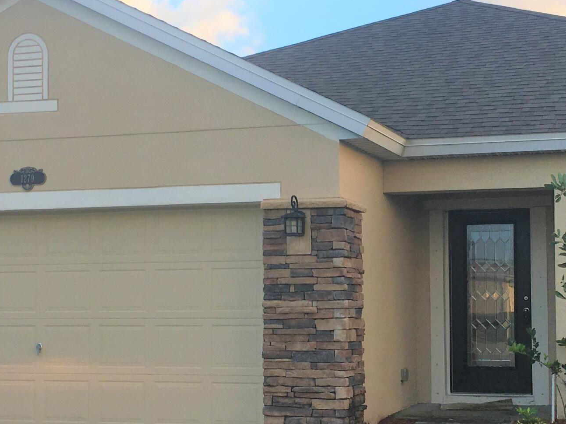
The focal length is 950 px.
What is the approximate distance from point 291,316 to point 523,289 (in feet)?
11.7

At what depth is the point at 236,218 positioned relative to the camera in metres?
9.84

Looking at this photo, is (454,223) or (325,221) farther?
(454,223)

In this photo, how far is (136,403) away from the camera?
10036 mm

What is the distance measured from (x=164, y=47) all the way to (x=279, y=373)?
351 centimetres

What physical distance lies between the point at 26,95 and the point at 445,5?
741 centimetres

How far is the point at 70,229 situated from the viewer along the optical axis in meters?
10.4

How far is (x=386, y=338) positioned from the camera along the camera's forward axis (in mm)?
10488

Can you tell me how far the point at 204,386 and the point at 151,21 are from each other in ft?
12.3

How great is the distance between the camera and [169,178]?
983cm

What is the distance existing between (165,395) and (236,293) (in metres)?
1.33

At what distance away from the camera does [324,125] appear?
9267 millimetres

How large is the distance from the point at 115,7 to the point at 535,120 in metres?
4.55

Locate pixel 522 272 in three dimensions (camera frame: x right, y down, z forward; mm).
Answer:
(2914, 740, 11387)

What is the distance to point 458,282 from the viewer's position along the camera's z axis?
11740 mm

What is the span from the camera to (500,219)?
11524 millimetres

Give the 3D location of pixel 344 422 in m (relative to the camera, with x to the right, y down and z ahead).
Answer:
(0.58, 2.01, 8.96)

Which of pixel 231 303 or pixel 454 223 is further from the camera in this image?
pixel 454 223

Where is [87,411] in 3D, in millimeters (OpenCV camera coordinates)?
(-2068, 2128, 10204)

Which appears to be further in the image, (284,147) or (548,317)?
(548,317)

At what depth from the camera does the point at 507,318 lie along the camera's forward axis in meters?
11.5
